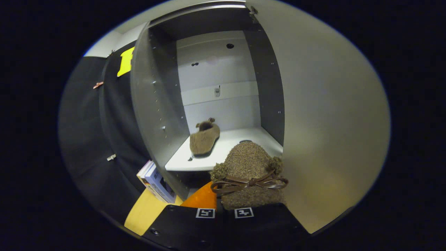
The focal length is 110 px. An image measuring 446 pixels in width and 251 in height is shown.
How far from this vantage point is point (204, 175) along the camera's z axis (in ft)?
1.489

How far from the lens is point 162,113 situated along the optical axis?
319mm

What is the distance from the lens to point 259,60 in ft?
1.140

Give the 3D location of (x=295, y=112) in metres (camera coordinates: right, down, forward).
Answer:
(0.141, -0.031, 0.192)

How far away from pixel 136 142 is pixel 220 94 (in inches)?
25.82

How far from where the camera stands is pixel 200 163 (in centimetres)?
27.7

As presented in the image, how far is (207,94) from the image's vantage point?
1.619 feet

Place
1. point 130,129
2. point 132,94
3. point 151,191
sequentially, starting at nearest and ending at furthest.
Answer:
point 132,94 → point 151,191 → point 130,129

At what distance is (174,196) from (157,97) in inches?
20.43

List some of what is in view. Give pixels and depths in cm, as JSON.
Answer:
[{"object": "cabinet shelf", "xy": [226, 148], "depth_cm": 34.7}]

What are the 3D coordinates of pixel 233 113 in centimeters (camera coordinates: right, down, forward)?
(4.7, -6.6, 52.0)

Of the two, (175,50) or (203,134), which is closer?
(203,134)

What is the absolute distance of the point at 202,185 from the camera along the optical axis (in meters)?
0.391

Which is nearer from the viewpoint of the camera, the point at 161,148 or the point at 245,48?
the point at 161,148

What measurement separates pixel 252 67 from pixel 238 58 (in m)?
0.076

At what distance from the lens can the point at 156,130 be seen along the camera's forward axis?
273 mm

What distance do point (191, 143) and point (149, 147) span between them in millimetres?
114

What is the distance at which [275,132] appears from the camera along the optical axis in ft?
1.163
